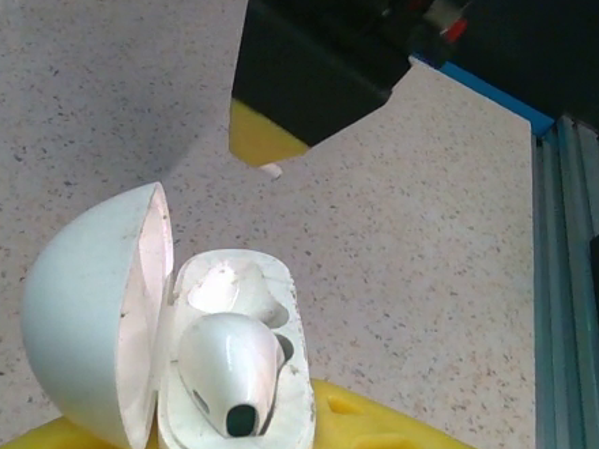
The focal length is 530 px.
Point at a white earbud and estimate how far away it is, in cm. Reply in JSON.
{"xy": [232, 357], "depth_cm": 6.3}
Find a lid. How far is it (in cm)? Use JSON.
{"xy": [95, 282], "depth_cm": 6.2}
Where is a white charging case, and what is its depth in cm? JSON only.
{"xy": [108, 313], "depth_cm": 5.9}
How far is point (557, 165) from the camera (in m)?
0.519
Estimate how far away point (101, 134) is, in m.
0.328
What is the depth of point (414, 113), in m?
0.474
